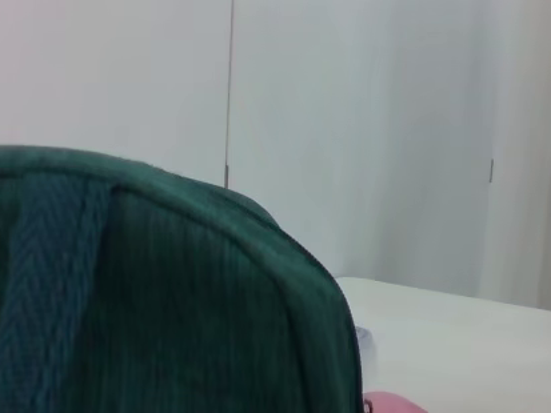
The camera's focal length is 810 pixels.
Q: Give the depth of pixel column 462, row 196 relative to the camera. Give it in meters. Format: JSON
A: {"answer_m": 1.217}
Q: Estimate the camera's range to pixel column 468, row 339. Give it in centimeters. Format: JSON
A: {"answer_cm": 74.5}
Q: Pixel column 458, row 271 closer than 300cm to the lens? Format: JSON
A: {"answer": true}
